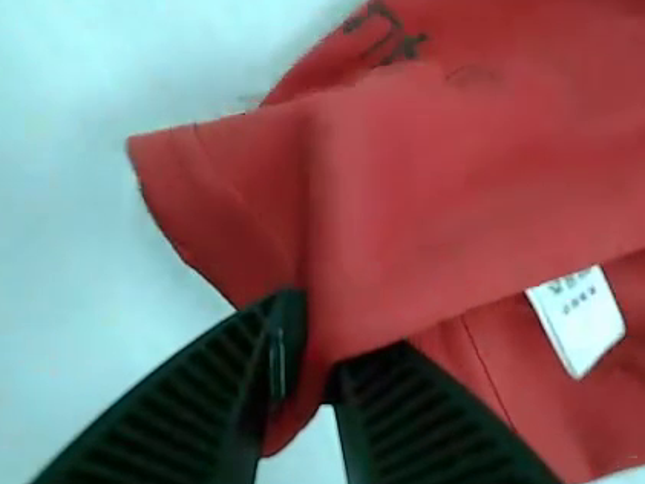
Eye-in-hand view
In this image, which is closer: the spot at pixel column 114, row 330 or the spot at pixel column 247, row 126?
the spot at pixel column 247, row 126
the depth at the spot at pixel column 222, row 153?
15.8 cm
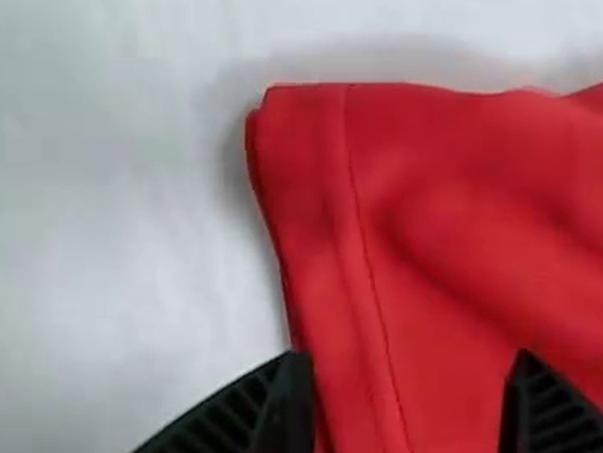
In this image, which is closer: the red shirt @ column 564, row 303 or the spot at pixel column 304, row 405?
the spot at pixel column 304, row 405
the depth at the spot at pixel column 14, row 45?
14.6 cm
